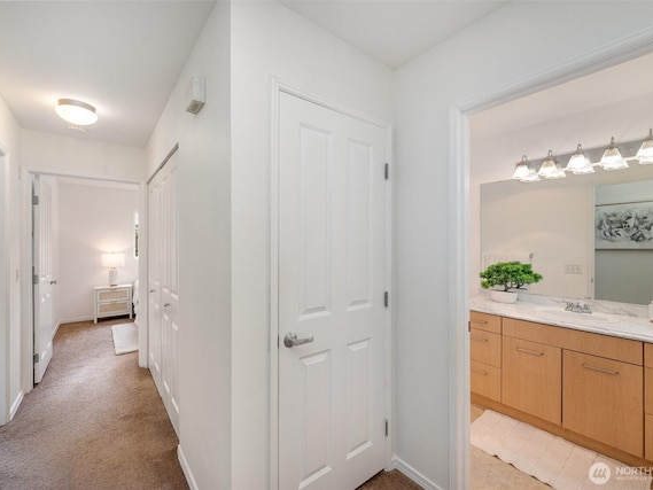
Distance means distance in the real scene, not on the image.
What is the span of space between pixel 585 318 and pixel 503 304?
0.59m

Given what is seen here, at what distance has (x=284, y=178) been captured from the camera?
1374mm

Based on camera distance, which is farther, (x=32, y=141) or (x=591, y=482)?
(x=32, y=141)

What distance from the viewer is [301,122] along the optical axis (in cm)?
144

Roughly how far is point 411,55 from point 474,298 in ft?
7.36

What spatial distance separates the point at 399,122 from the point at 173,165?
64.6 inches

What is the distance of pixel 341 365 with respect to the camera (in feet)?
5.22

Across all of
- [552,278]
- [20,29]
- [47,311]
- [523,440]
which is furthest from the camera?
[47,311]

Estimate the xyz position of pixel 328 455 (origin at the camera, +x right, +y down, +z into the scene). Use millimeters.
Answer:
(12, 1085, 1521)

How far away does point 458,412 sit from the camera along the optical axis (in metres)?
1.54

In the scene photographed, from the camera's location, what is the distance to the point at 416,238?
1.75 m

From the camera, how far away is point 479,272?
304 cm

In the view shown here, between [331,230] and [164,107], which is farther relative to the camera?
[164,107]

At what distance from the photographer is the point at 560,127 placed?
2.48 m

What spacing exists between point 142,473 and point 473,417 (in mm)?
2387

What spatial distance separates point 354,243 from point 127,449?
210 centimetres

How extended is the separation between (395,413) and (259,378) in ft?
3.36

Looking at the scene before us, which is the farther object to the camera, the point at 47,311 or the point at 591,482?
the point at 47,311

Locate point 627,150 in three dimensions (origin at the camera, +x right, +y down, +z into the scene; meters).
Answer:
(2.23, -0.70, 2.18)

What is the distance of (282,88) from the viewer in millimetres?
1364

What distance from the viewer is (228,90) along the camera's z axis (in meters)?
1.25

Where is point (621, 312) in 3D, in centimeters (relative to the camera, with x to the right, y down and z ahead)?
(220, 51, 219)

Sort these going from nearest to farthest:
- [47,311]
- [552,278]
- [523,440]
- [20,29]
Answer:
[20,29] → [523,440] → [552,278] → [47,311]
